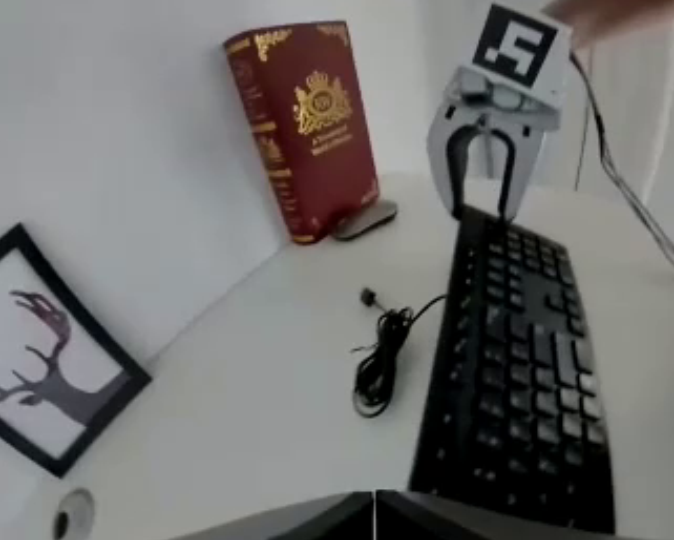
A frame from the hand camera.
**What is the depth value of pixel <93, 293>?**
It's 28.6 centimeters away.

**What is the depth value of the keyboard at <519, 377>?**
It's 17.0 centimeters away.

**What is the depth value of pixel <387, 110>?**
It's 59.6 centimeters away.

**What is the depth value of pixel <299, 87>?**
It's 37.2 centimeters away.

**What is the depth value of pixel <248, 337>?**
It's 32.6 centimeters away.

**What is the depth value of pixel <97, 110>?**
It's 25.8 centimeters away.

